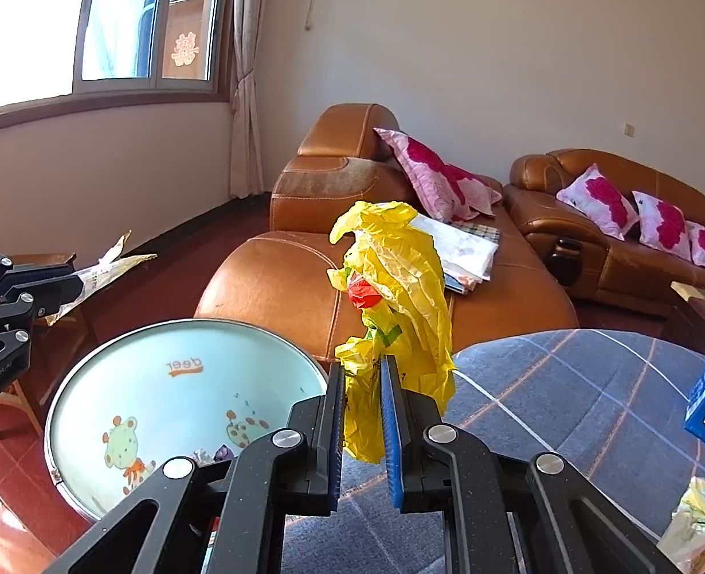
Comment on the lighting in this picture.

Bright daylight comes through the window at the upper left, which is washed out in part.

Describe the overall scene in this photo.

A black gripper holds a crumpled yellow piece of plastic in a living room with brown leather-look sofas and pink and white cushions. A blue checked cloth covers a surface in front, beside a round pale top decorated with cartoon animals. A window with a curtain beside it is at the upper left.

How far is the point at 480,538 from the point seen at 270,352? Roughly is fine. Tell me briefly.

28 centimeters or so.

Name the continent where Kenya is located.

Africa

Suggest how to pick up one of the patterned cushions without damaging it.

Grip it gently by a corner.

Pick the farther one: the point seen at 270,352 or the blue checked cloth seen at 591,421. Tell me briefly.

I think the point seen at 270,352.

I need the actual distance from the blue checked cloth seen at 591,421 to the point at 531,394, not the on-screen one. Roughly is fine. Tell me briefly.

6 centimeters or so.

